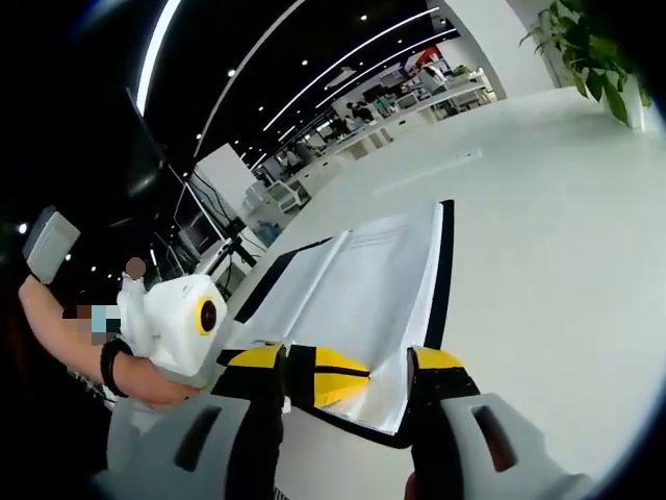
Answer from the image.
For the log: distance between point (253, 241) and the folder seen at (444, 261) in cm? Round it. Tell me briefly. My estimate is 208 centimeters.
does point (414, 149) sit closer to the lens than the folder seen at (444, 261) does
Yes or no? No
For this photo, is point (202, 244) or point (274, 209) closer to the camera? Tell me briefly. The closer one is point (202, 244).
